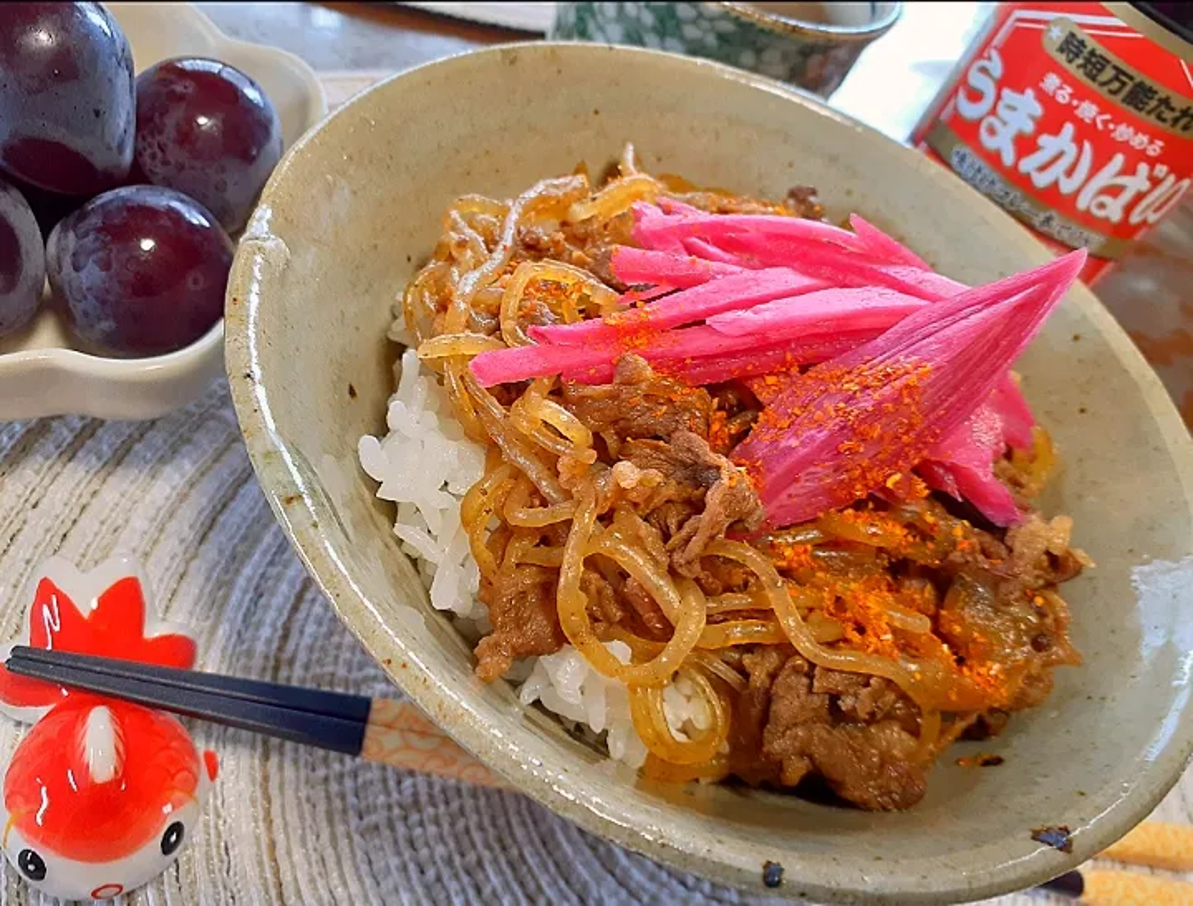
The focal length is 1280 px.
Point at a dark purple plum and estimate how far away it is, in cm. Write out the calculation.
Location: (140, 270)
Edges: (47, 260), (226, 277)
Size in pixels = √((226 - 47)² + (277 - 260)²) = 180 px
Real size ≈ 4.0 cm
Depth = focal length × real size / size in pixels = 1280 × 4.0 / 180 = 28.4 cm
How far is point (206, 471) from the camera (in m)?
0.311
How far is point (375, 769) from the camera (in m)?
0.274
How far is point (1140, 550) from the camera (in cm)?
28.4
